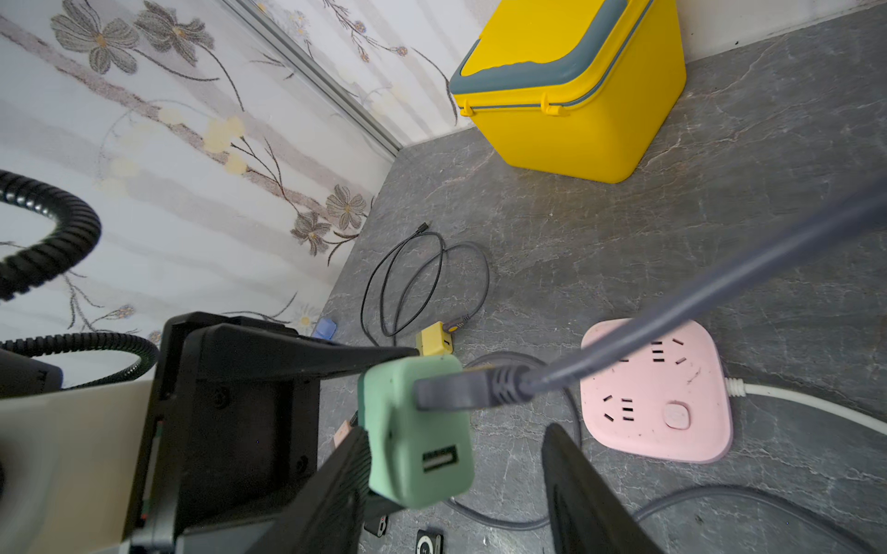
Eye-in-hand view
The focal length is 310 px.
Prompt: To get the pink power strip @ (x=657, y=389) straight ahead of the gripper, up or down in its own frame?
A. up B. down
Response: B.

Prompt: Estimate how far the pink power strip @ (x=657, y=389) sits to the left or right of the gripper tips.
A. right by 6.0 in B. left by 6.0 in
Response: A.

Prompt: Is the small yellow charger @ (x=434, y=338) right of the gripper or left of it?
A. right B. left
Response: B.

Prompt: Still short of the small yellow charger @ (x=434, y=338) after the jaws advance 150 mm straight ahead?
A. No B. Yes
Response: B.

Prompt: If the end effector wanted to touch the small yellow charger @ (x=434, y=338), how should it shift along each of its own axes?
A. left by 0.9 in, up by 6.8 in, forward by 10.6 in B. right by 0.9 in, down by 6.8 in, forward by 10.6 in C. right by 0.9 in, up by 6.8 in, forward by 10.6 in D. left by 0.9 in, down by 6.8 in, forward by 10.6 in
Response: D.

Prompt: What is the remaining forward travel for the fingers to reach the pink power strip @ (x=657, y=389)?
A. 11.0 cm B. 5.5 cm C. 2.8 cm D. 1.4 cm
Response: A.

